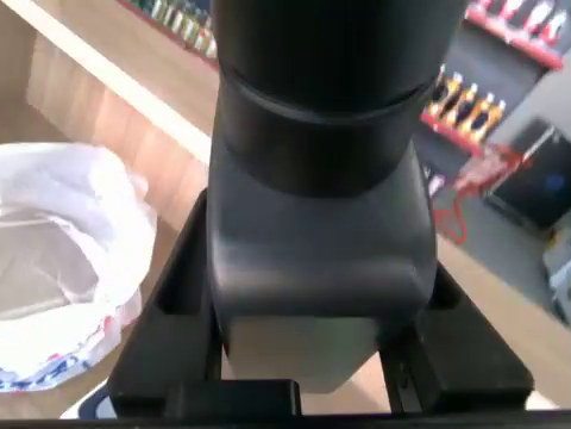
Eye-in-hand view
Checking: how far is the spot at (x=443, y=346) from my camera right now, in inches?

About 3.1 inches

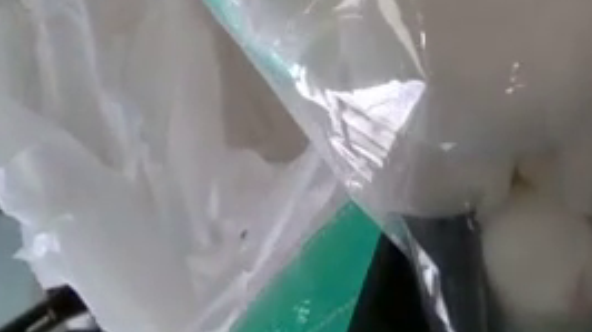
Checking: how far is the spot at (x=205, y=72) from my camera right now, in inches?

About 13.7 inches

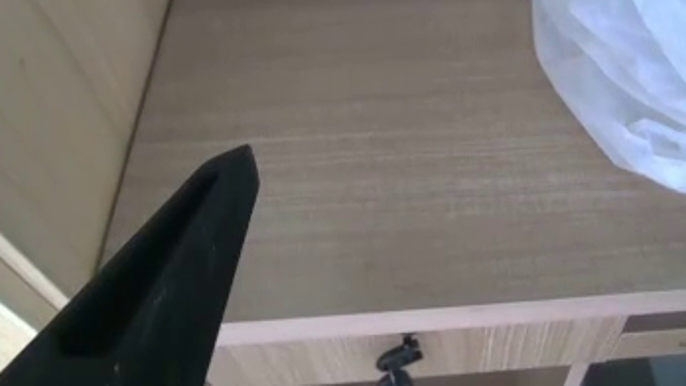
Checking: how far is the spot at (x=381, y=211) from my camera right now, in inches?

About 14.9 inches

